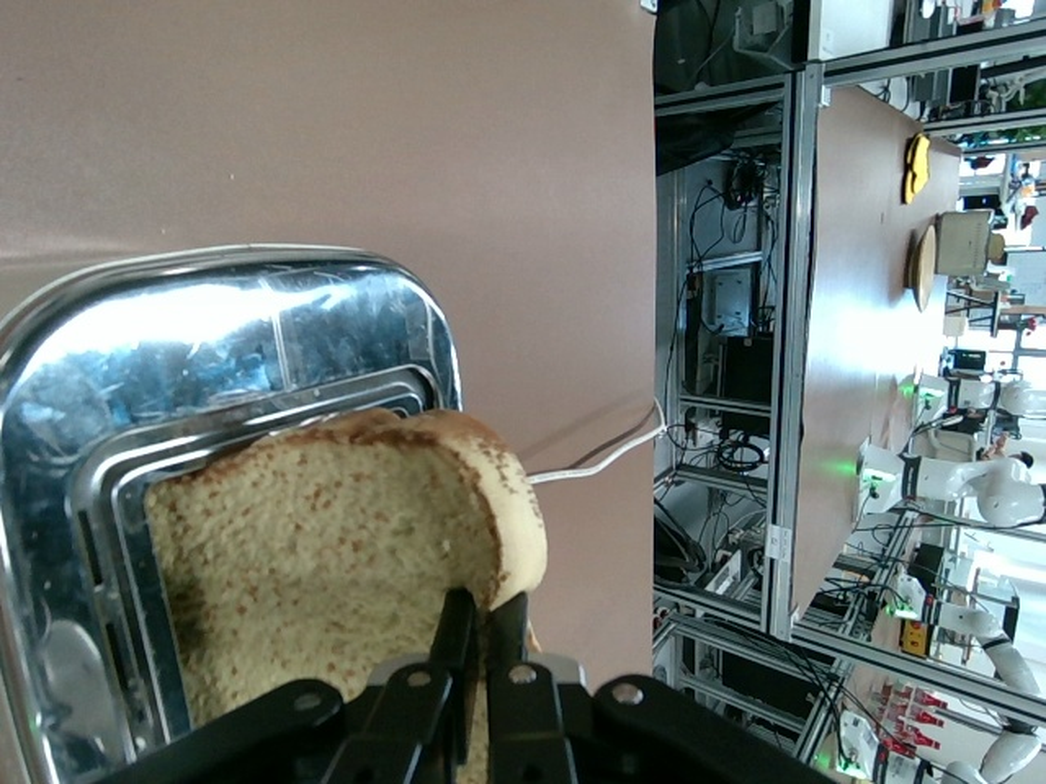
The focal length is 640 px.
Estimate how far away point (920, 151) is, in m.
1.88
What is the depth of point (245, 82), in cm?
34.5
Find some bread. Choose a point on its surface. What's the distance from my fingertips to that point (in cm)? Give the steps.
Where the fingertips would meet: at (485, 624), depth ≈ 16.4 cm
Bread: at (311, 556), depth ≈ 16.3 cm
Ahead = object depth - fingertip depth = 16.3 - 16.4 = -0.1 cm
Right of the fingertips ≈ -4.5 cm
Down from the fingertips ≈ -1.8 cm
Distance = sqrt(ahead^2 + right^2 + down^2) = sqrt((-0.1)^2 + (-4.5)^2 + (-1.8)^2) = 4.8 cm
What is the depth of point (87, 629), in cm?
15.5
